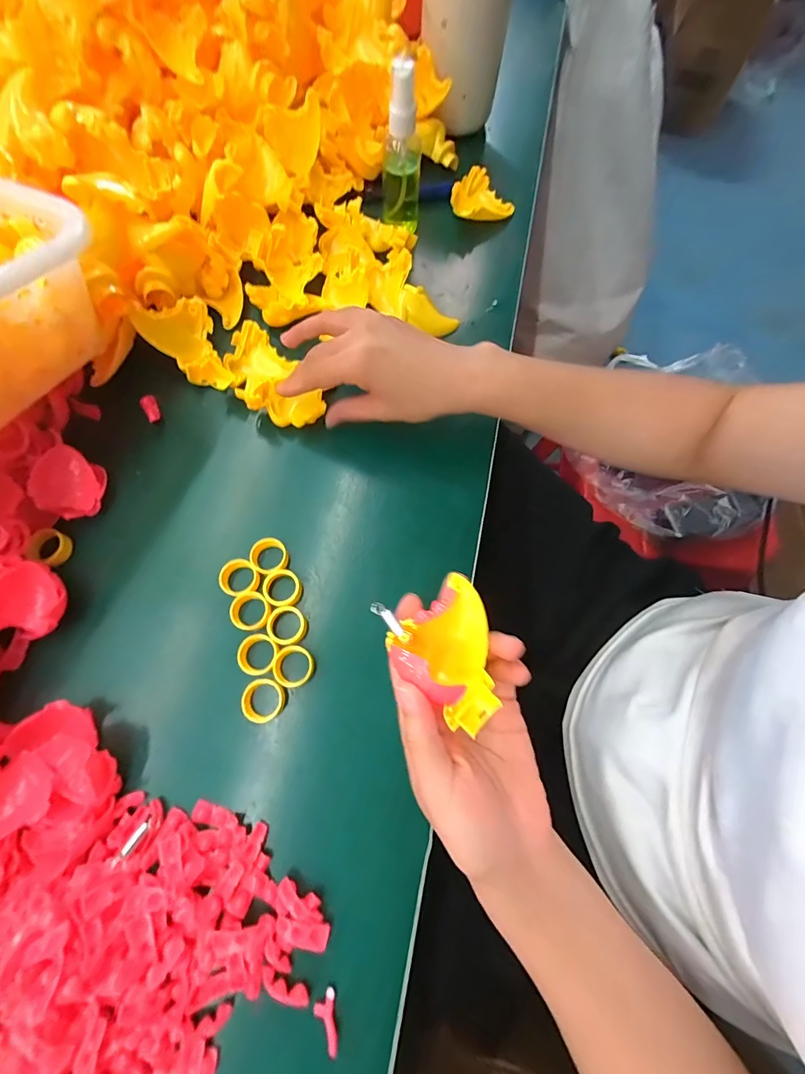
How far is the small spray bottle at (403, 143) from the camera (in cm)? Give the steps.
Opposite edges: (401, 54), (401, 225)
Real size ~ 15.2 cm
Size in pixels = 225 - 54 = 171 px
Focal length ~ 400 px
Distance from the camera = focal length * real size / size in pixels = 400 * 15.2 / 171 = 35.6 cm
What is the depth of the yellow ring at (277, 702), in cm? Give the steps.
Opposite edges: (240, 700), (286, 700)
Real size ~ 3.1 cm
Size in pixels = 286 - 240 = 46 px
Distance from the camera = focal length * real size / size in pixels = 400 * 3.1 / 46 = 27.0 cm
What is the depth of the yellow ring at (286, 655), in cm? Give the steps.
Opposite edges: (293, 644), (293, 689)
Real size ~ 3.1 cm
Size in pixels = 689 - 644 = 45 px
Distance from the camera = focal length * real size / size in pixels = 400 * 3.1 / 45 = 27.6 cm
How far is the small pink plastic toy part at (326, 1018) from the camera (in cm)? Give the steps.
Opposite edges: (328, 986), (332, 1060)
Real size ~ 4.0 cm
Size in pixels = sqrt((332 - 328)**2 + (1060 - 986)**2) = 74 px
Distance from the camera = focal length * real size / size in pixels = 400 * 4.0 / 74 = 21.6 cm
